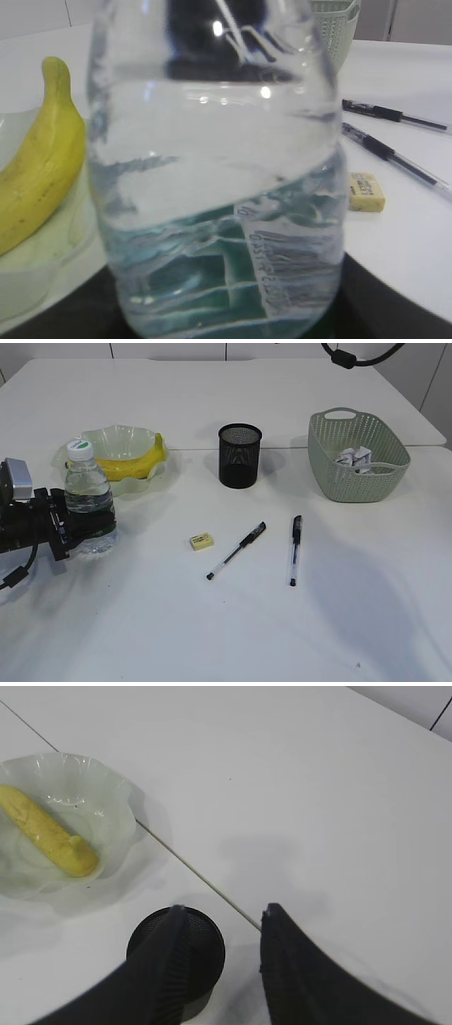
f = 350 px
How much farther away does the eraser near (366, 191) sit than the spot at pixel (141, 295), in cm? 15.2 cm
Along the viewing direction, how far away is the spot at pixel (371, 61), in cm? 56.5 cm
How far from the eraser near (366, 191) is the spot at pixel (378, 307), in cm? 18.3 cm
The spot at pixel (378, 307): less than 5.1 cm from camera? Write 1 for yes and 0 for no. 0
